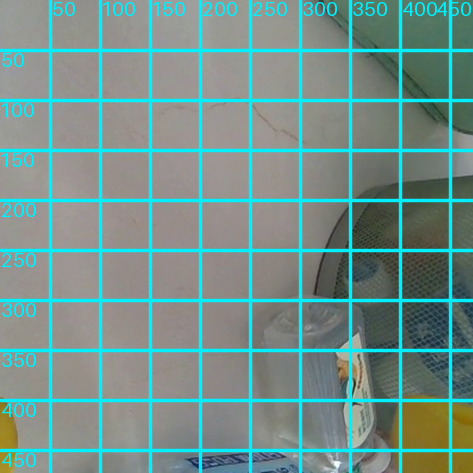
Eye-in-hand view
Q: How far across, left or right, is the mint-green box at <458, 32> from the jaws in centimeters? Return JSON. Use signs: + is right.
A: {"right_cm": 18.1}
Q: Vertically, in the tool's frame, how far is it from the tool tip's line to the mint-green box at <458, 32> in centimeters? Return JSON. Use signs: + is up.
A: {"up_cm": 6.6}
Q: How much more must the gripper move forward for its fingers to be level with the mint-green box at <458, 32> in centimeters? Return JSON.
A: {"result_cm": 29.2}
